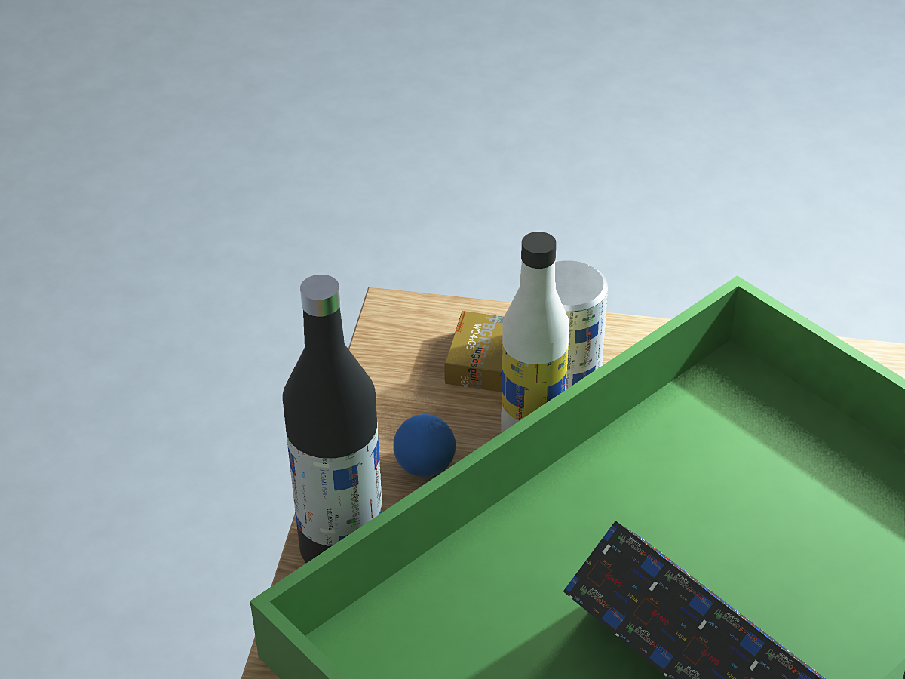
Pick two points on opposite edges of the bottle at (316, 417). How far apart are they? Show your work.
Real size ≈ 7.3 cm
Opposite edges: (285, 421), (375, 411)
Size in the image = √((375 - 285)² + (421 - 411)²) = 91 px
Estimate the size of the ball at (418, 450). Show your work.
Real size ≈ 5.6 cm
Opposite edges: (402, 467), (446, 423)
Size in the image = √((446 - 402)² + (467 - 423)²) = 62 px
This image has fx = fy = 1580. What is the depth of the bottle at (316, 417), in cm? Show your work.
Distance from the camera = focal length × real size / size in the image = 1580 × 7.3 / 91 = 126.7 cm
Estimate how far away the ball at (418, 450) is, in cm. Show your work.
Distance from the camera = focal length × real size / size in the image = 1580 × 5.6 / 62 = 142.7 cm
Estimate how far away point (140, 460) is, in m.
2.350
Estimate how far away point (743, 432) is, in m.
1.509
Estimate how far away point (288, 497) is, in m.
2.293
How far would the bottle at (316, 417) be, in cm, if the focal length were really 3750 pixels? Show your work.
Distance from the camera = focal length × real size / size in the image = 3750 × 7.3 / 91 = 300.8 cm
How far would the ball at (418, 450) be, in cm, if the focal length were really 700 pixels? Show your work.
Distance from the camera = focal length × real size / size in the image = 700 × 5.6 / 62 = 63.2 cm
